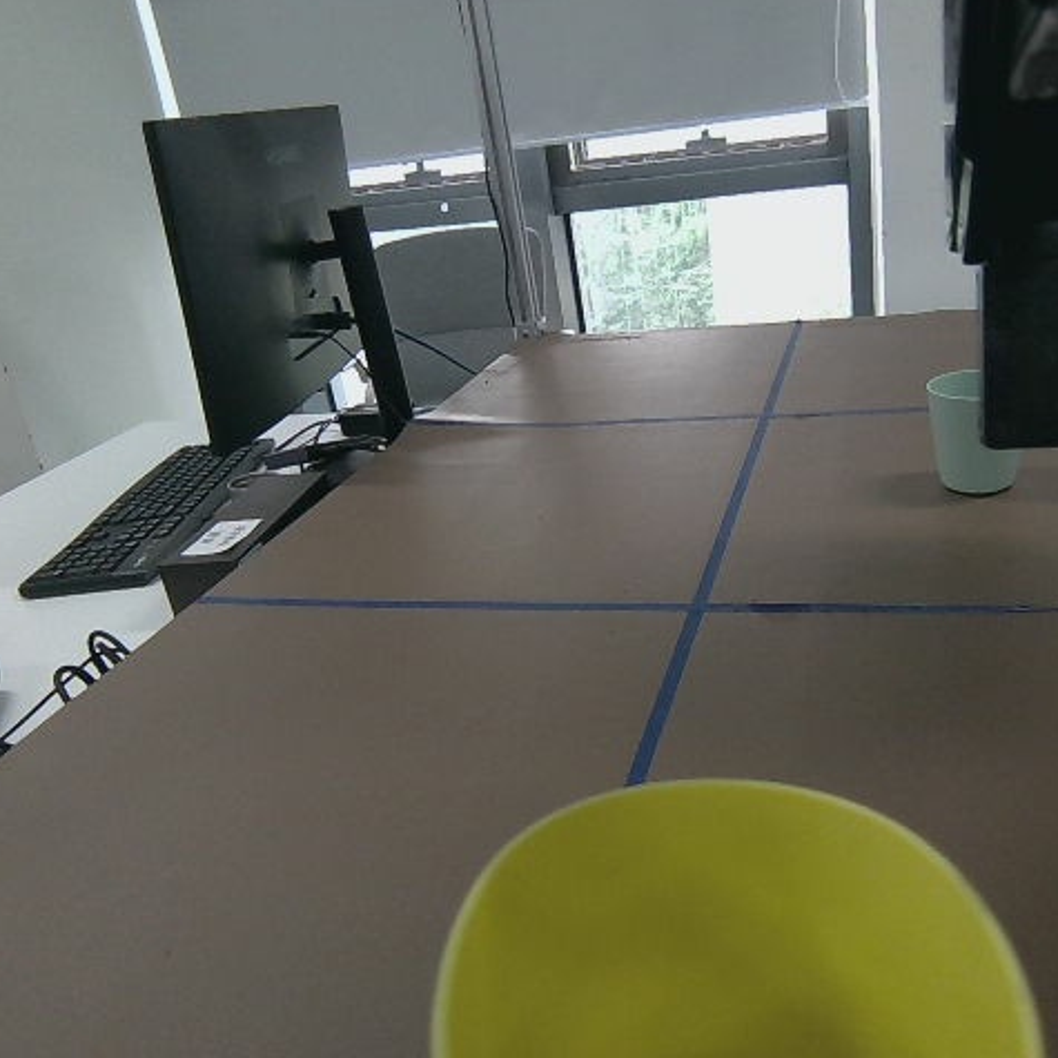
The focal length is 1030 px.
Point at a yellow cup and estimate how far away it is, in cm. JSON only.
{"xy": [693, 918], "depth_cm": 16.1}
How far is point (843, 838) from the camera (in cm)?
15.6
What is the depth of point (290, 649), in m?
0.71
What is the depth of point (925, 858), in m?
0.15
